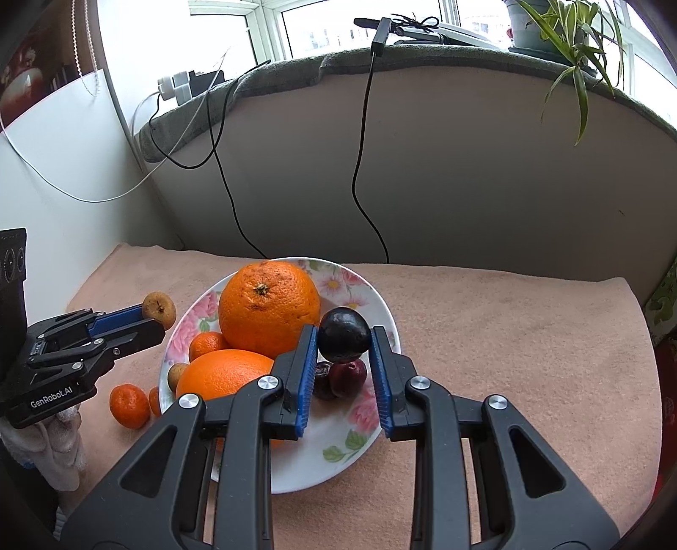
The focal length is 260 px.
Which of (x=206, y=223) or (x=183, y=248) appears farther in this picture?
(x=183, y=248)

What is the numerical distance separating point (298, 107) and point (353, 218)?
0.172 meters

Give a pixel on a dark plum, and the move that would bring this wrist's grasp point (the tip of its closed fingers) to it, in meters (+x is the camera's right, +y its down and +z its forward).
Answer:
(343, 340), offset (0.000, -0.005, -0.021)

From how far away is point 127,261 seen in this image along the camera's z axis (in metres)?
0.346

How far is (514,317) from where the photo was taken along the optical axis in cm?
16.7

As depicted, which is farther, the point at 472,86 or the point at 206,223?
the point at 206,223

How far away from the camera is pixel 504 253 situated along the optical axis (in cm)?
33.4

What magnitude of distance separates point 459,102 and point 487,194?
0.123 meters

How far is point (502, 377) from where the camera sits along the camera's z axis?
0.458ft

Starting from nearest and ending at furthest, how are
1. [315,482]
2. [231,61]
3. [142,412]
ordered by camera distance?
[315,482]
[142,412]
[231,61]

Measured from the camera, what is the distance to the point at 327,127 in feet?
0.937

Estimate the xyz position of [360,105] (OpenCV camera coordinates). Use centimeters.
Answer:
(2.3, -18.5, 25.7)

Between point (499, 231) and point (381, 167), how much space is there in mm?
186

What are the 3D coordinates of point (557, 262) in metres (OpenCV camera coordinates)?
(0.350, -0.007, 0.311)

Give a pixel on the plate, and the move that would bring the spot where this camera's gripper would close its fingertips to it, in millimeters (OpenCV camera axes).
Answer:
(364,296), offset (15, -17, 48)

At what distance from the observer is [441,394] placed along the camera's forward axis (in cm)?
7.1

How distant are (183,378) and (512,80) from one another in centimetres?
38.7

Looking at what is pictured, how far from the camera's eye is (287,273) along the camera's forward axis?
16.6cm

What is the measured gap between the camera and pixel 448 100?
0.225m
